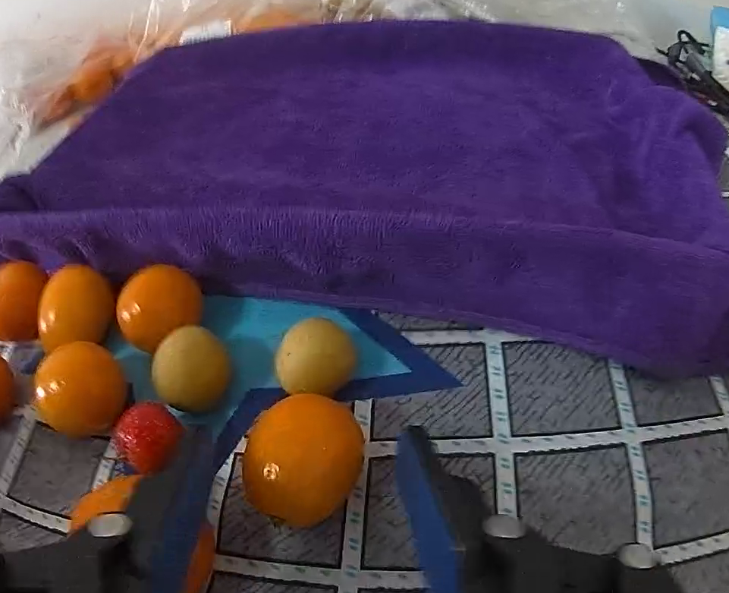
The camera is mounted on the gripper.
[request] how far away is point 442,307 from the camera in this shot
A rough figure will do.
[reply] 6in.
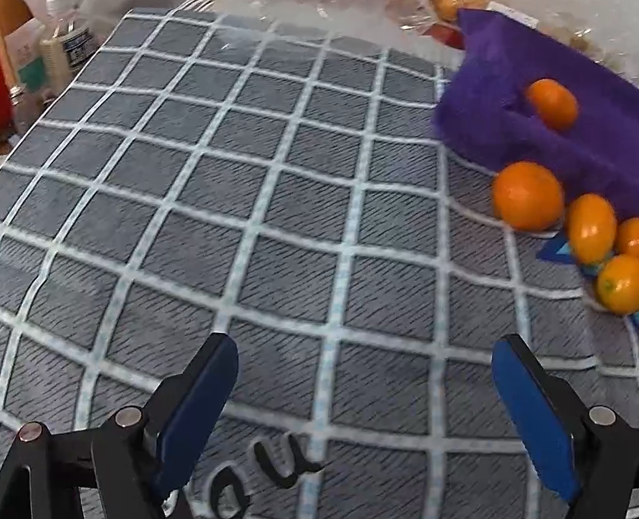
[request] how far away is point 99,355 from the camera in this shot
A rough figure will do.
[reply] 5in.
